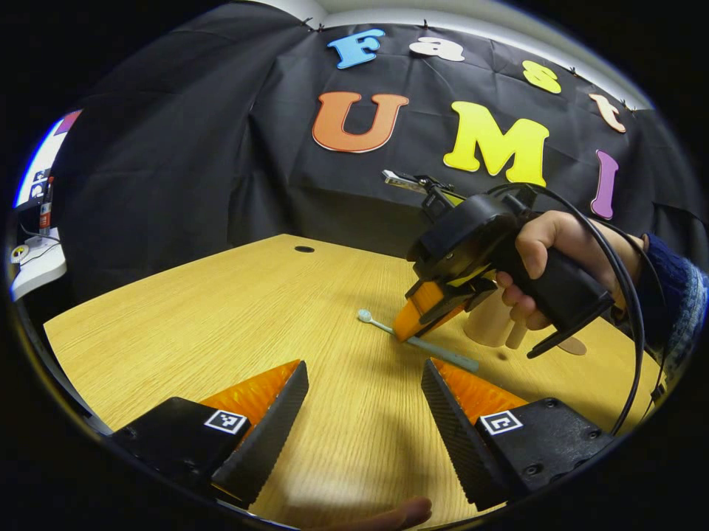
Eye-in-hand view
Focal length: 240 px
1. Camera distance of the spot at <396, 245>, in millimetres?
675 millimetres.
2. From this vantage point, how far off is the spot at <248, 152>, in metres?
0.636 metres.
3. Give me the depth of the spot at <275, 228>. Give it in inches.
28.7 inches.
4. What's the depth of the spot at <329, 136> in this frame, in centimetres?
63.0 centimetres.
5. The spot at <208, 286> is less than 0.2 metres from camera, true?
No.
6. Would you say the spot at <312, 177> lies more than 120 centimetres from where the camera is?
No.
